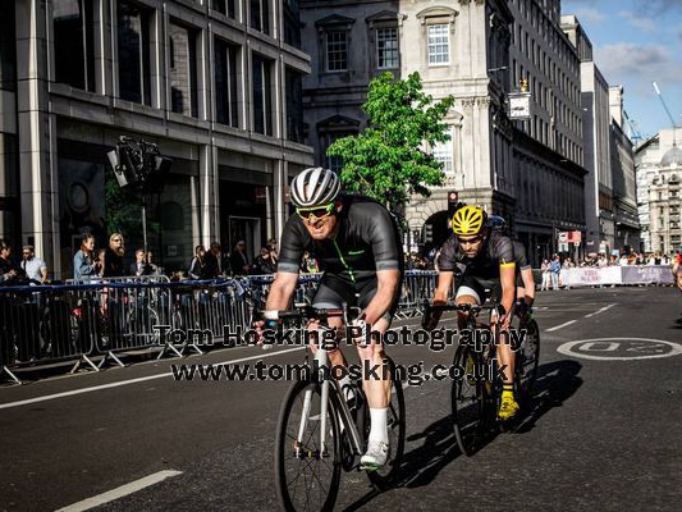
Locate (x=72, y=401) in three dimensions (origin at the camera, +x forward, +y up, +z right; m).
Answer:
(9.15, -1.57, -2.91)

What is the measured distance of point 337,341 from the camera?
484 cm

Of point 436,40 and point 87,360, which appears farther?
point 436,40

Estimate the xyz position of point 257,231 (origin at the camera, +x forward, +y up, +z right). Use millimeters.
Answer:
(30873, 911, -3035)

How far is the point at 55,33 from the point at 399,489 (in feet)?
62.4

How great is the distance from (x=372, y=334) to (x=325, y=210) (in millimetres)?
762

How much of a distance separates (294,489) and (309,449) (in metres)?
0.23

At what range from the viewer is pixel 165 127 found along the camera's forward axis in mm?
25215

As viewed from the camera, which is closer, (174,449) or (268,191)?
(174,449)

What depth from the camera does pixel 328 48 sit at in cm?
5434

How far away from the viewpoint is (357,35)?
53.7 metres

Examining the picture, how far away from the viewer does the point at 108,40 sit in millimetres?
23073

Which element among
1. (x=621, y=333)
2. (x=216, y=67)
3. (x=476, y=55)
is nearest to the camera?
(x=621, y=333)

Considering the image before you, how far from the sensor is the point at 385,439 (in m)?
4.78

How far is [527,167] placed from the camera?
69.9 meters

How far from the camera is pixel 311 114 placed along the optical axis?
5428 cm

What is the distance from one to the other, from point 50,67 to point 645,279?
35.1 m

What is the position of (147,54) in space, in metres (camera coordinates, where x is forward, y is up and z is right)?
(25.34, 6.04, -5.79)

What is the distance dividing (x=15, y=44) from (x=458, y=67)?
1429 inches

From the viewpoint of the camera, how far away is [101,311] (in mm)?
12505

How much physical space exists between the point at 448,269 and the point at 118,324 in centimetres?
722

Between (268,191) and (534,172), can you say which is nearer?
(268,191)

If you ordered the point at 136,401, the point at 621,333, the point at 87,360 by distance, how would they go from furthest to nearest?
the point at 621,333 → the point at 87,360 → the point at 136,401
